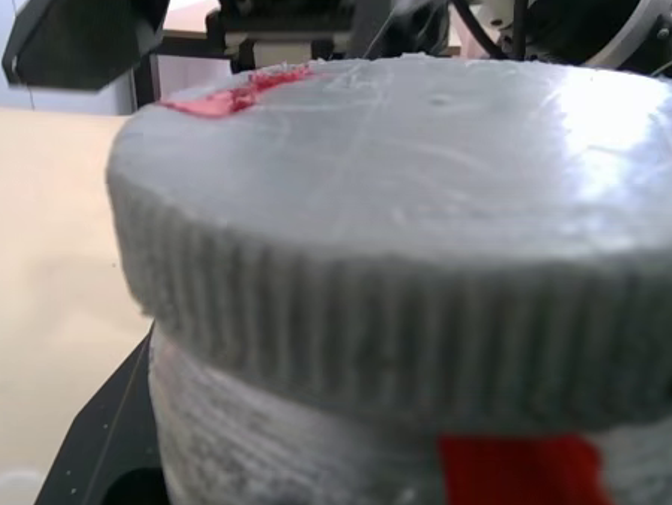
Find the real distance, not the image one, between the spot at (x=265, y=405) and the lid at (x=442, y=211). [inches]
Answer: About 1.1 inches, straight-line.
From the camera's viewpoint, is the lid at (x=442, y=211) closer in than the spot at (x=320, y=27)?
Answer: Yes
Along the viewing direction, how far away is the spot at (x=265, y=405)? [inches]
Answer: 2.4 inches.
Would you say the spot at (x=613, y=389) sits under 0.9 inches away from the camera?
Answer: No
